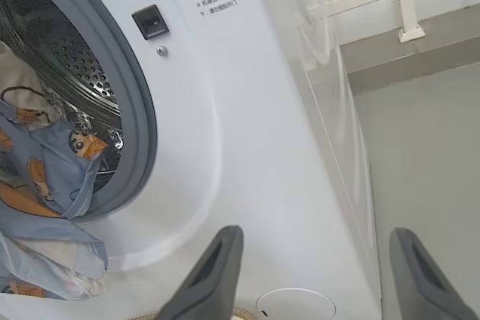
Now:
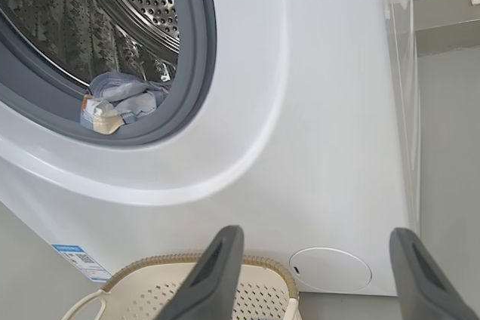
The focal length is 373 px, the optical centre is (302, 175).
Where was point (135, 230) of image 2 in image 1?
[101, 298]
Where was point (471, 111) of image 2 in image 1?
[412, 138]
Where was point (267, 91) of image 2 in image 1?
[208, 154]
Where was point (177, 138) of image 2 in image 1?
[132, 205]
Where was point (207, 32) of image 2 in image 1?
[147, 110]
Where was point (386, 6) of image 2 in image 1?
[295, 75]
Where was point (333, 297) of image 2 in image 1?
out of view
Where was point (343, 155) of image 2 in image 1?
[285, 202]
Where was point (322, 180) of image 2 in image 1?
[271, 226]
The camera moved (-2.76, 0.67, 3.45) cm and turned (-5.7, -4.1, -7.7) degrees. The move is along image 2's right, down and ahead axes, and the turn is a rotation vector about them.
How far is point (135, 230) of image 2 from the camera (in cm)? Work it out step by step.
Same point in image 1: (101, 298)
Lens distortion: small
With the camera's turn undone = (101, 298) rotated by (5.7, 4.1, 7.7) degrees = (127, 230)
Parallax in x = 127 - 135 = -8 px, too small to triangulate
Depth by eye ≈ 49.4 cm
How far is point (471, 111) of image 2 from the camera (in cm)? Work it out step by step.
Same point in image 1: (412, 138)
Lens distortion: small
With the camera's turn undone = (412, 138) rotated by (5.7, 4.1, 7.7) degrees = (450, 116)
Parallax in x = 450 - 471 = -21 px
Pixels from centre = 450 - 302 = 148 px
Depth = (focal length × move right - pixels from centre × move ahead) / parallax = (373 × (-2.76) - 148 × 3.45) / (-21) = (-1029.48 - 510.6) / (-21) = -1540.08 / (-21) = 73.3 cm
